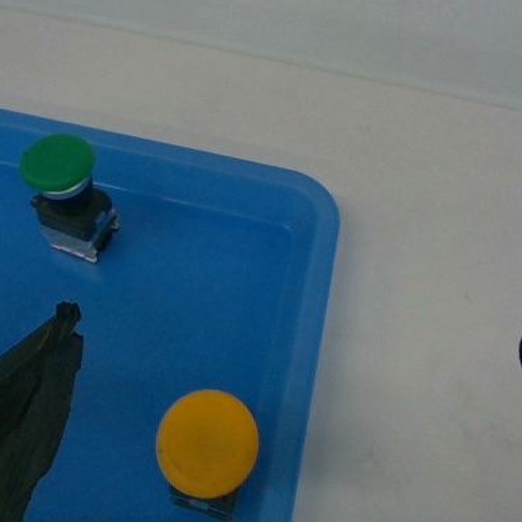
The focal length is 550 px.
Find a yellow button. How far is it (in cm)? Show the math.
Pixel: (205, 441)
Edges: (156, 432), (253, 466)
Apparent size = √((253 − 156)² + (466 − 432)²) = 103 px
True size ≈ 3.8 cm
Depth = focal length × true size / apparent size = 550 × 3.8 / 103 = 20.3 cm
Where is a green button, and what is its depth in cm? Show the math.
Pixel: (58, 162)
Edges: (21, 171), (95, 158)
Apparent size = √((95 − 21)² + (171 − 158)²) = 75 px
True size ≈ 3.7 cm
Depth = focal length × true size / apparent size = 550 × 3.7 / 75 = 27.1 cm
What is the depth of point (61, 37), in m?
0.470
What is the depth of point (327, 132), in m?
0.411
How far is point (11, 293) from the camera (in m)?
0.314
